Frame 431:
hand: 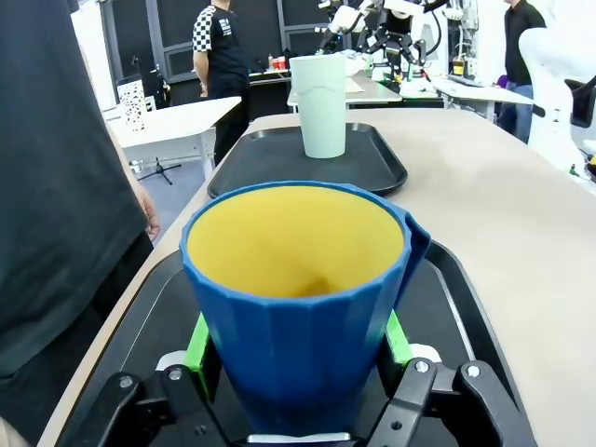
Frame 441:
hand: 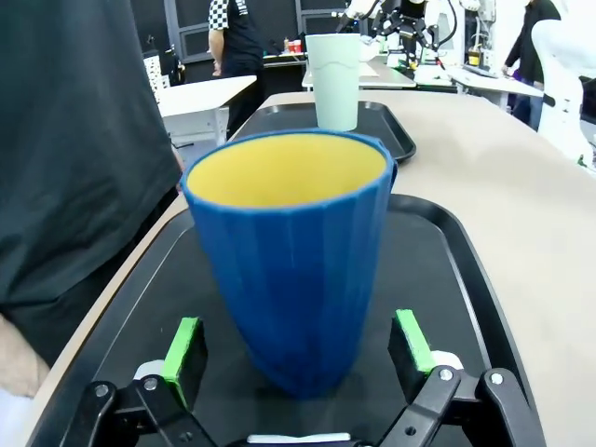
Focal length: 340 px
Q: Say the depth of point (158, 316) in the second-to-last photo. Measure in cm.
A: 24.7 cm.
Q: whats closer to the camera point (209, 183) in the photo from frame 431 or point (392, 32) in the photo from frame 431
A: Point (209, 183) in the photo from frame 431.
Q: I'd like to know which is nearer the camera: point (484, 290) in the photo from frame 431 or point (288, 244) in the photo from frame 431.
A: Point (288, 244) in the photo from frame 431.
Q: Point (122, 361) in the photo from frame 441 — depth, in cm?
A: 18.3 cm.
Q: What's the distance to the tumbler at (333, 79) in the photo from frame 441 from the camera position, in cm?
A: 48.4 cm.
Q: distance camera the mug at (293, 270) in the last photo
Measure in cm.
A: 10.7 cm.
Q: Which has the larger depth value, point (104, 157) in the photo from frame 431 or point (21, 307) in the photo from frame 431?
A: Point (104, 157) in the photo from frame 431.
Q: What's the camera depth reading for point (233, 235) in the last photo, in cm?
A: 10.2 cm.
